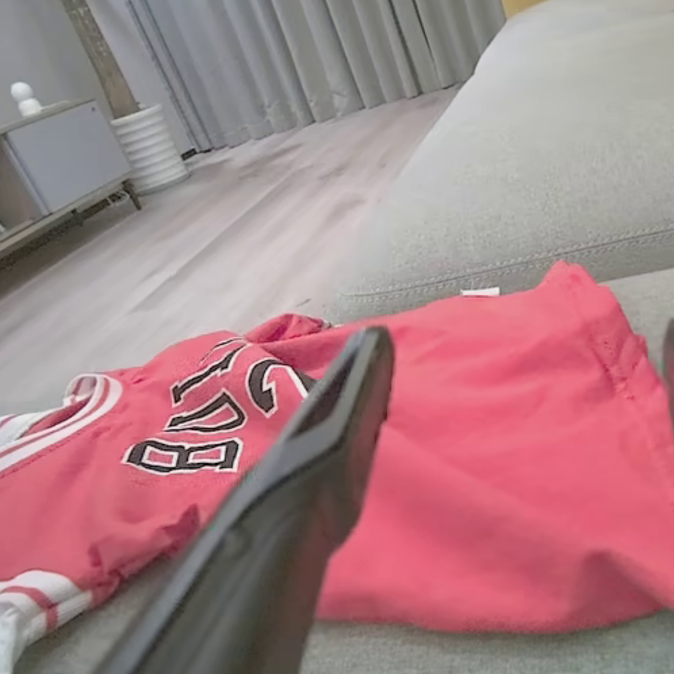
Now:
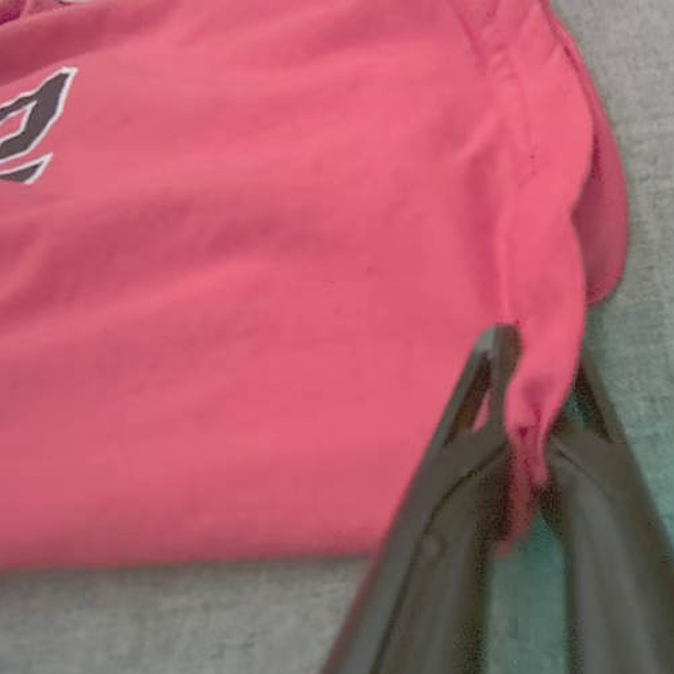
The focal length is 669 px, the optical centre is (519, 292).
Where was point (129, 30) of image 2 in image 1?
hidden
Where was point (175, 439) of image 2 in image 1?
[450, 602]
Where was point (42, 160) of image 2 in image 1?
hidden
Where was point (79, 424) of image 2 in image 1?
[390, 591]
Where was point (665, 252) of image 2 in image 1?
out of view
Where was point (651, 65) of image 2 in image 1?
out of view
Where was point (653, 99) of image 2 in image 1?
out of view
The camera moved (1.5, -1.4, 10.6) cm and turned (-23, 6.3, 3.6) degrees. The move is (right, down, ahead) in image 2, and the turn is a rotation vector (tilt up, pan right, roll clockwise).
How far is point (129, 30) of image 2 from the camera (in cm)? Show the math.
In image 1: hidden, so can't triangulate
Depth by eye: about 23.1 cm
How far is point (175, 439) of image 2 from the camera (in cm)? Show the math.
In image 1: (450, 602)
Lens distortion: small
Corrected for the turn = (450, 602) rotated by (23, -6.3, -3.6) degrees = (394, 322)
Shift in x = 394 - 175 = 219 px
Pixels from centre = 394 - 519 = -125 px
Depth = (focal length * move right - pixels from centre * move ahead) / shift = (669 * 1.5 - (-125) * 10.6) / 219 = (1003.5 - (-1325)) / 219 = 2328.5 / 219 = 10.6 cm
